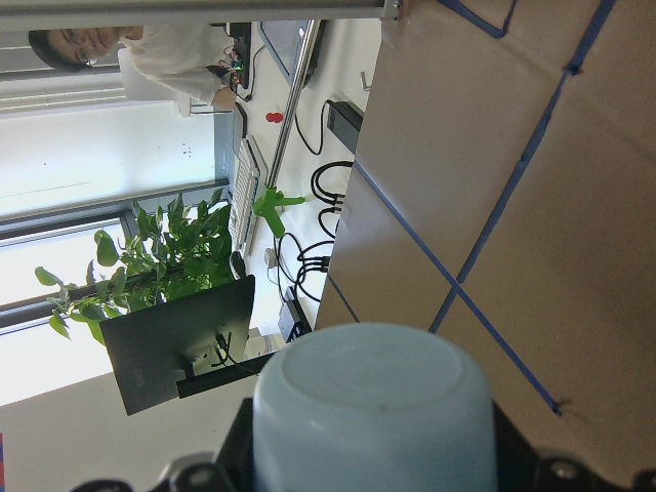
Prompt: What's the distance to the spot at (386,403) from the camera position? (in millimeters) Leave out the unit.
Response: 105

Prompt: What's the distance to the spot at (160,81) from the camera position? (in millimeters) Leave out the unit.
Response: 1553

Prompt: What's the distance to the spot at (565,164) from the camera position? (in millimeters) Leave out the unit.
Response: 383

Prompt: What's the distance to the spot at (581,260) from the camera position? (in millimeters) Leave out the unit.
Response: 390

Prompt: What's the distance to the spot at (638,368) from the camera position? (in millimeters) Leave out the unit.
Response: 367

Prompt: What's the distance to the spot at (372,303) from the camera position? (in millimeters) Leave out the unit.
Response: 724

